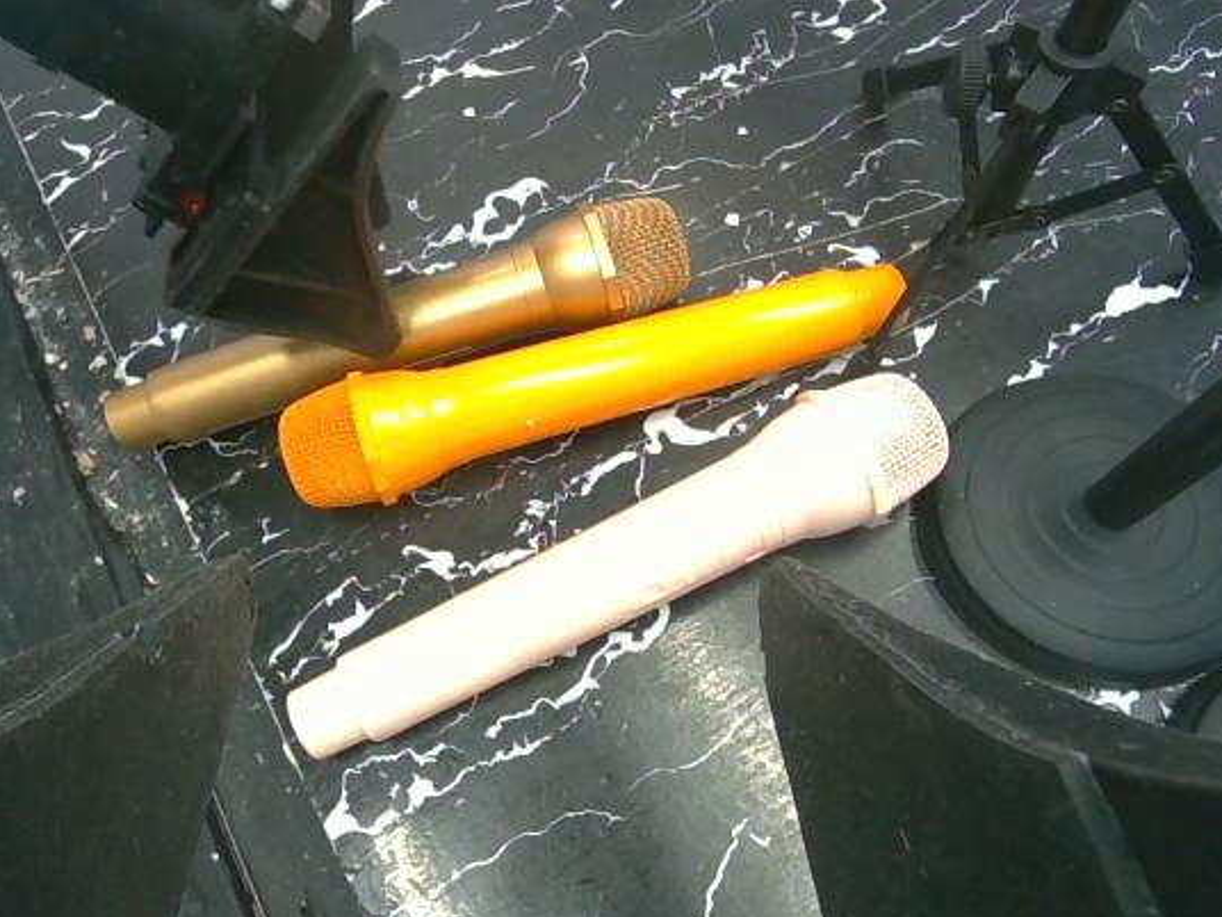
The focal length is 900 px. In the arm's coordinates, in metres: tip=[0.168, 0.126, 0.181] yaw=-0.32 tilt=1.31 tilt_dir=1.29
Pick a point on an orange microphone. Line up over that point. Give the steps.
Orange microphone: at (375, 436)
Going straight down, the gripper lands at: (573, 737)
Offset right in the picture ≈ -0.062 m
Offset up in the picture ≈ 0.093 m
Picture right, in the arm's axes = (cos(yaw), sin(yaw)) = (cos(-0.32), sin(-0.32)) = (0.949, -0.315)
Picture up, in the arm's axes = (-sin(yaw), cos(yaw)) = (0.315, 0.949)
Move = offset right × picture right + offset up × picture up = -0.062 × (0.949, -0.315) + 0.093 × (0.315, 0.949) = (-0.030, 0.108) m
New position = tip + move = (0.168, 0.126) + (-0.030, 0.108) = (0.138, 0.234) m
Length of the move = √((-0.030)² + 0.108²) = 0.112 m
Lined up before the move (within 0.02 m)? 0.112 ≥ 0.02, so no
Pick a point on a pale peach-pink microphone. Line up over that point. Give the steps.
Pale peach-pink microphone: at (856, 448)
Going straight down, the gripper lands at: (573, 737)
Offset right in the picture ≈ 0.096 m
Offset up in the picture ≈ 0.080 m
Picture right, in the arm's axes = (cos(yaw), sin(yaw)) = (cos(-0.32), sin(-0.32)) = (0.949, -0.315)
Picture up, in the arm's axes = (-sin(yaw), cos(yaw)) = (0.315, 0.949)
Move = offset right × picture right + offset up × picture up = 0.096 × (0.949, -0.315) + 0.080 × (0.315, 0.949) = (0.116, 0.046) m
New position = tip + move = (0.168, 0.126) + (0.116, 0.046) = (0.284, 0.172) m
Length of the move = √(0.116² + 0.046²) = 0.125 m
Lined up before the move (within 0.02 m)? 0.125 ≥ 0.02, so no
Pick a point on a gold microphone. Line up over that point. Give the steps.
Gold microphone: at (612, 261)
Going straight down, the gripper lands at: (573, 737)
Offset right in the picture ≈ 0.022 m
Offset up in the picture ≈ 0.160 m
Picture right, in the arm's axes = (cos(yaw), sin(yaw)) = (cos(-0.32), sin(-0.32)) = (0.949, -0.315)
Picture up, in the arm's axes = (-sin(yaw), cos(yaw)) = (0.315, 0.949)
Move = offset right × picture right + offset up × picture up = 0.022 × (0.949, -0.315) + 0.160 × (0.315, 0.949) = (0.071, 0.145) m
New position = tip + move = (0.168, 0.126) + (0.071, 0.145) = (0.239, 0.271) m
Length of the move = √(0.071² + 0.145²) = 0.161 m
Lined up before the move (within 0.02 m)? 0.161 ≥ 0.02, so no
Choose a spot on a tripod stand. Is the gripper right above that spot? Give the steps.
Tripod stand: at (1079, 521)
Going straight down, the gripper lands at: (573, 737)
Offset right in the picture ≈ 0.169 m
Offset up in the picture ≈ 0.061 m
Picture right, in the arm's axes = (cos(yaw), sin(yaw)) = (cos(-0.32), sin(-0.32)) = (0.949, -0.315)
Picture up, in the arm's axes = (-sin(yaw), cos(yaw)) = (0.315, 0.949)
Move = offset right × picture right + offset up × picture up = 0.169 × (0.949, -0.315) + 0.061 × (0.315, 0.949) = (0.180, 0.005) m
New position = tip + move = (0.168, 0.126) + (0.180, 0.005) = (0.348, 0.131) m
Length of the move = √(0.180² + 0.005²) = 0.180 m
Lined up (within 0.02 m)? 0.180 ≥ 0.02, so no
